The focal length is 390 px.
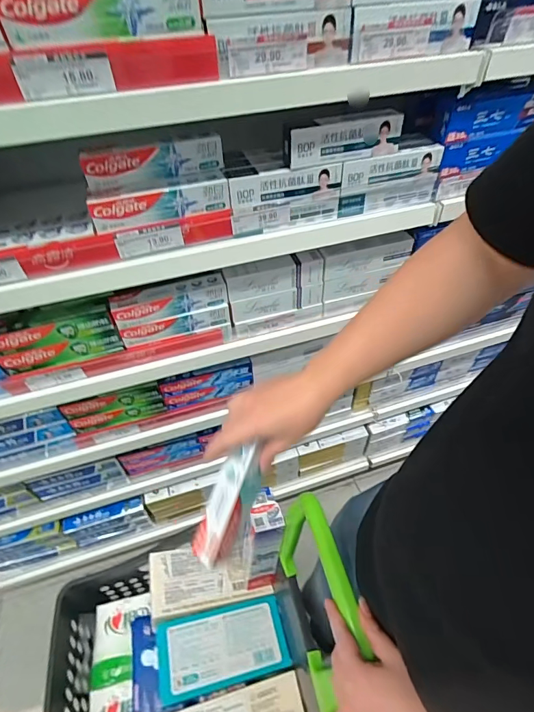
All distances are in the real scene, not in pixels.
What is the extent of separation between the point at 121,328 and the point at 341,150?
0.469 metres

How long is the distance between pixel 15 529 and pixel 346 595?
0.924 meters

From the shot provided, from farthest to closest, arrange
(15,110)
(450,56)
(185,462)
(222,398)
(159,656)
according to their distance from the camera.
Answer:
1. (185,462)
2. (222,398)
3. (159,656)
4. (450,56)
5. (15,110)

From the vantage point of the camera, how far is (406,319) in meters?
0.415

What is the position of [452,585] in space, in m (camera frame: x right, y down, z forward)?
(0.142, 0.175, 0.298)

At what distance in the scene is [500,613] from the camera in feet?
0.906

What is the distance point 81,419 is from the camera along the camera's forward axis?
2.741ft

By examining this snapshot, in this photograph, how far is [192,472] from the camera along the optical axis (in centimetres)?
109.0

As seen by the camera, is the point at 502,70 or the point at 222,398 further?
the point at 222,398

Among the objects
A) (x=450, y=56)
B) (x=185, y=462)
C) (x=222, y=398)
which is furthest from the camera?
(x=185, y=462)

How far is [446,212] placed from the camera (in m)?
0.719

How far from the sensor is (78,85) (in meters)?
0.436

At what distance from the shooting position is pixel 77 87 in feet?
1.435

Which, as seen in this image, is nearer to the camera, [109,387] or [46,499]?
[109,387]

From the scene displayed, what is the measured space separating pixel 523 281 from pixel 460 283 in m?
0.061

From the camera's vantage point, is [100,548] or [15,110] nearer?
[15,110]

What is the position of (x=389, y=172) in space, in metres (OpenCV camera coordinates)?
(0.204, -0.304, 0.647)

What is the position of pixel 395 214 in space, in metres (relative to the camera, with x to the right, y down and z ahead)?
(0.229, -0.252, 0.696)

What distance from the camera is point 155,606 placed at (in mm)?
682

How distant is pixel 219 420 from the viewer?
0.947m

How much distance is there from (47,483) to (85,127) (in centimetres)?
82.3

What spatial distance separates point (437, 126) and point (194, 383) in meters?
0.694

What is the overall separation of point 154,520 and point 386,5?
1.224 metres
